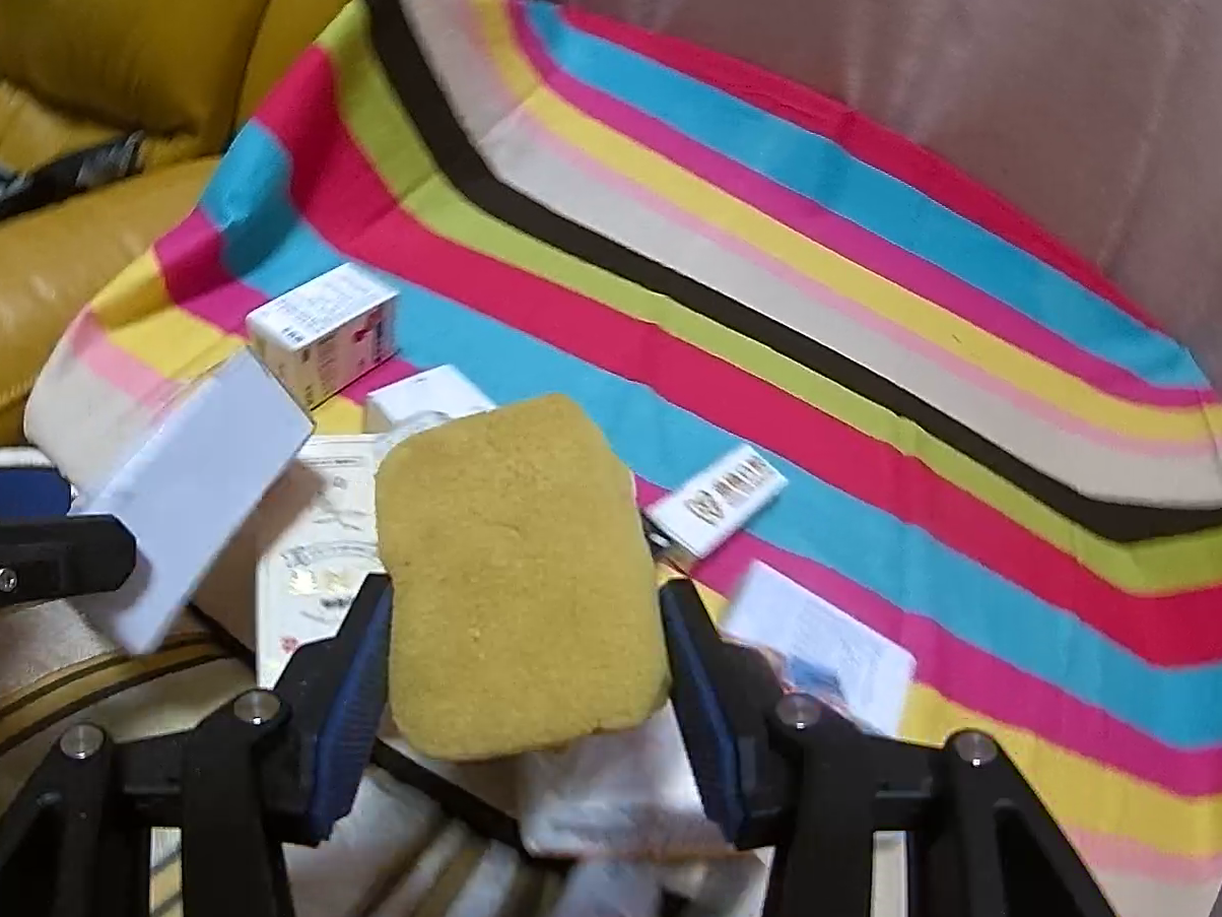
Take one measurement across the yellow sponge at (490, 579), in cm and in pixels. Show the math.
Physical span ≈ 4.4 cm
Edges: (393, 590), (654, 563)
Span in pixels = √((654 − 393)² + (590 − 563)²) = 262 px
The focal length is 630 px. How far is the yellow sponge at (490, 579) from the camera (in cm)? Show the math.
Depth = focal length × physical span ÷ span in pixels = 630 × 4.4 ÷ 262 = 10.6 cm
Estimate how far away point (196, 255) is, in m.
0.310
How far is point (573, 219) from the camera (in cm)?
46.2
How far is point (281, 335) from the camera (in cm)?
25.8
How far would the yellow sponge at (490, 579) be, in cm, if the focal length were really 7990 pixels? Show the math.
Depth = focal length × physical span ÷ span in pixels = 7990 × 4.4 ÷ 262 = 134.2 cm
